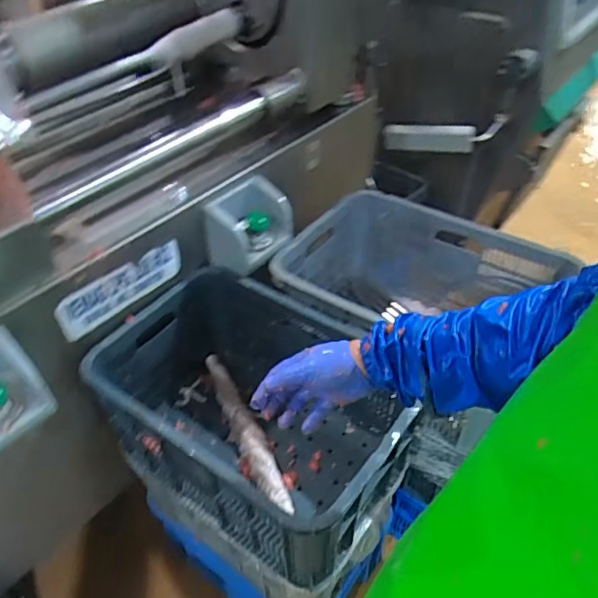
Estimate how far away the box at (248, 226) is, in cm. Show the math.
Endpoints: (248, 178), (248, 275)
Actual span ~ 19.5 cm
Apparent span = 275 - 178 = 97 px
Focal length ~ 510 px
Depth = focal length * actual span / apparent span = 510 * 19.5 / 97 = 102.5 cm
